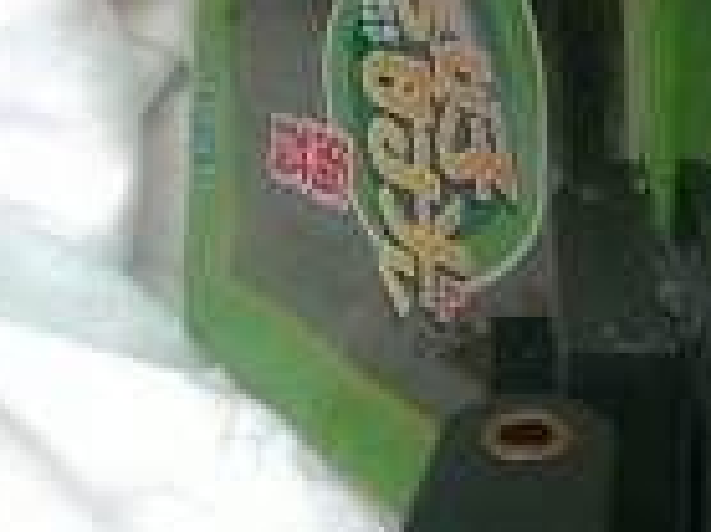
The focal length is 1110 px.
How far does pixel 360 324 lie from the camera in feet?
0.499

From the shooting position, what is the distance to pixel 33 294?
196 millimetres

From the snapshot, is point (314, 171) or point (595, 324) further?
point (314, 171)

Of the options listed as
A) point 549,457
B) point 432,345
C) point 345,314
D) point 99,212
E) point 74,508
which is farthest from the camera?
point 99,212

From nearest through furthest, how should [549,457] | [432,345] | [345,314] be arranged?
[549,457] < [432,345] < [345,314]

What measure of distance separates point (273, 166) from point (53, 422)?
5.1cm

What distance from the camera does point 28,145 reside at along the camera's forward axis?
0.712ft

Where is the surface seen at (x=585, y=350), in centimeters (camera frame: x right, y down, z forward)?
(1.6, 0.6, 7.6)

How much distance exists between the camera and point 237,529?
16.5 cm

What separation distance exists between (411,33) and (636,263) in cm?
5.1

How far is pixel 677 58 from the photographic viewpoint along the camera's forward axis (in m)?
0.095

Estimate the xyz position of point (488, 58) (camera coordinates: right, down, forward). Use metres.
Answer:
(0.014, -0.022, 0.114)

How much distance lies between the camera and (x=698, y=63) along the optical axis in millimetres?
99

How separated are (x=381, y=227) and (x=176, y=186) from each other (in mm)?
91

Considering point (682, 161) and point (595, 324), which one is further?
point (682, 161)

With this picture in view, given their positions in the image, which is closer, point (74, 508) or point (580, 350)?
point (580, 350)

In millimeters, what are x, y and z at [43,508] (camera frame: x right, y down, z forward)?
(-45, 36, 179)

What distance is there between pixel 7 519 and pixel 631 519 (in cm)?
12.6

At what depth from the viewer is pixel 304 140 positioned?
15.8cm

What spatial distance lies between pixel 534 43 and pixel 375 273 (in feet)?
0.155

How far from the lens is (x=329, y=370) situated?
16.3 cm

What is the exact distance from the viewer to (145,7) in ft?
0.770
